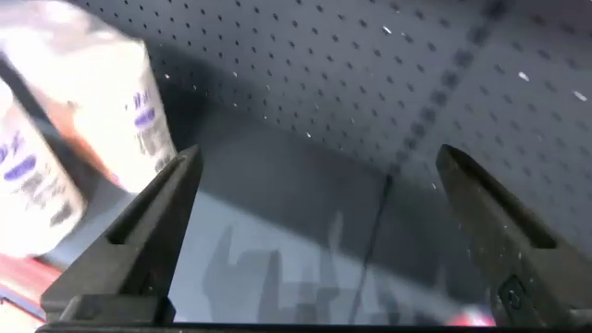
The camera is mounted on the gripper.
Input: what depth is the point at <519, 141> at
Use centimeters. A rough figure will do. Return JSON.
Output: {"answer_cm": 35}
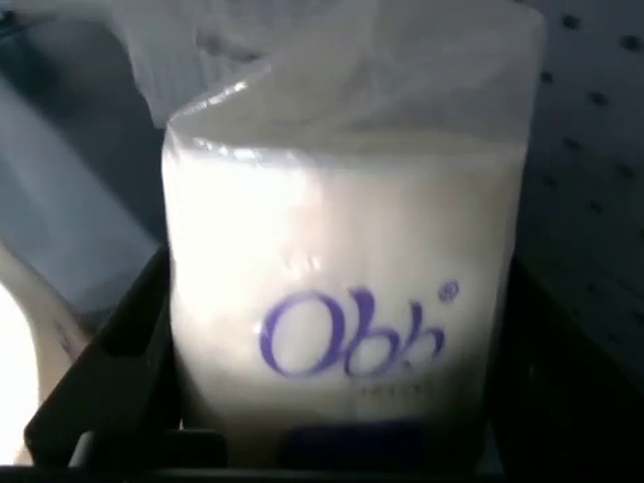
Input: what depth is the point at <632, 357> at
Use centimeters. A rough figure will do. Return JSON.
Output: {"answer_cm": 26}
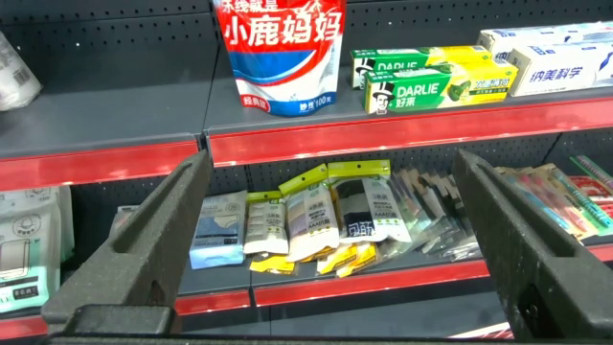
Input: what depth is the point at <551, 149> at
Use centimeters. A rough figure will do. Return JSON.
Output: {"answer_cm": 96}
